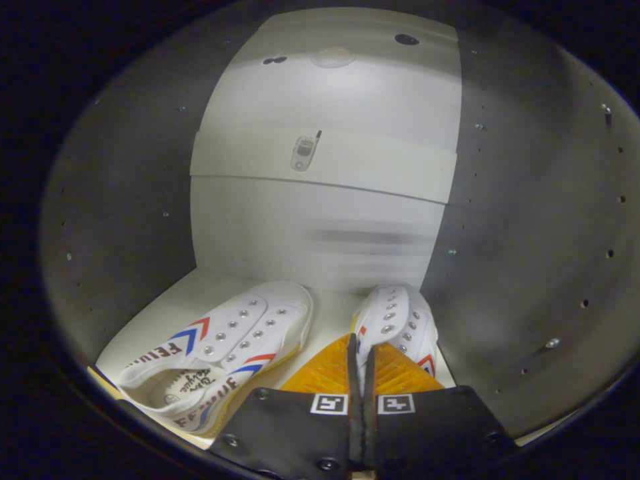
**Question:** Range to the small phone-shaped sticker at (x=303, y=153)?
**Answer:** 234 mm

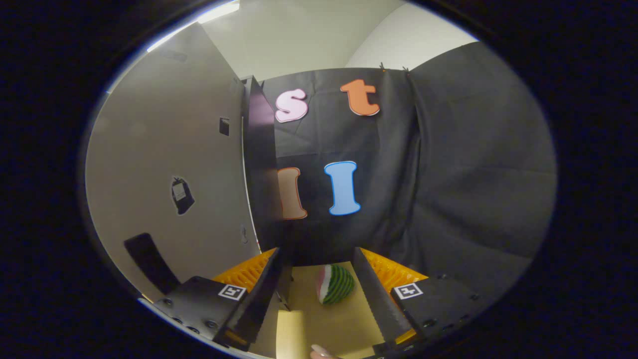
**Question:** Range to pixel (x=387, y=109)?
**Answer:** 726 mm

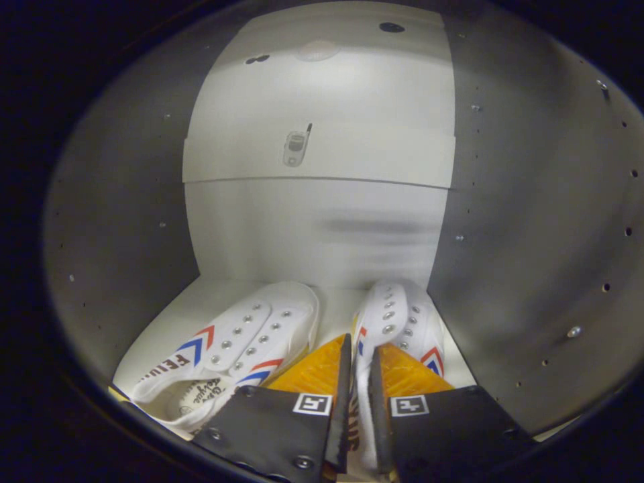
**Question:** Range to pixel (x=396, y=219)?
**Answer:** 239 mm

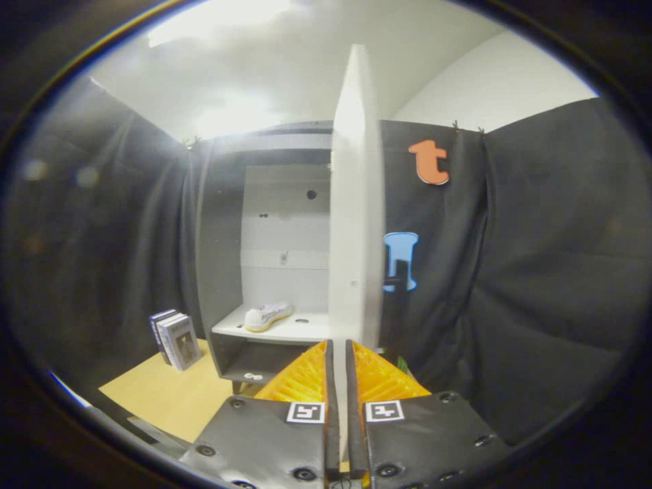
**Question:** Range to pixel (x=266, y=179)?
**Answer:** 799 mm

